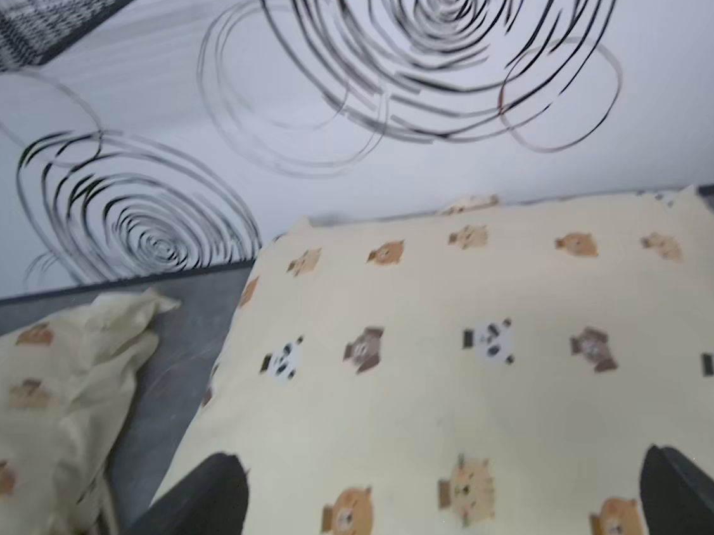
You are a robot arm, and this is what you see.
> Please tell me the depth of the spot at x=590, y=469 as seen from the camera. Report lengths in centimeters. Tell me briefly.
Around 21.0 centimetres.
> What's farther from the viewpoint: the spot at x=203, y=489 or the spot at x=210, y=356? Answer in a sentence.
The farther one is the spot at x=210, y=356.
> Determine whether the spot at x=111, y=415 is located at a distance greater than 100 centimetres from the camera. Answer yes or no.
no
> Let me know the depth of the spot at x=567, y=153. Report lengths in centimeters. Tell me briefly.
Estimated at 42.2 centimetres.
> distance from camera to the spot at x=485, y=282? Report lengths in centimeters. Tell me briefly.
Looks like 29.0 centimetres.
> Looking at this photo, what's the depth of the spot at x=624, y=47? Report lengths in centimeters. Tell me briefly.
34.2 centimetres or so.
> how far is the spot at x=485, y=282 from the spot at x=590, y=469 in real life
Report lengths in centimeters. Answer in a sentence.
My estimate is 12.3 centimetres.
